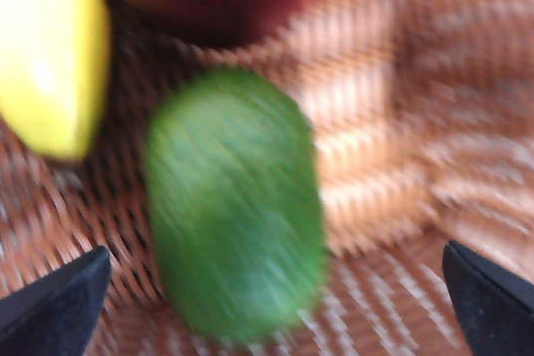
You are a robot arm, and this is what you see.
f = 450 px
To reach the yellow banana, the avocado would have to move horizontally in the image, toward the left.
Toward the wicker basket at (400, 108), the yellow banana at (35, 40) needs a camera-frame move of 4.5 in to the right, 0.5 in down and 2.5 in forward.
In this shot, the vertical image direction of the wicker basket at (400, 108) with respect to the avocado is up.
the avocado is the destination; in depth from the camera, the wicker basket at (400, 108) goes closer
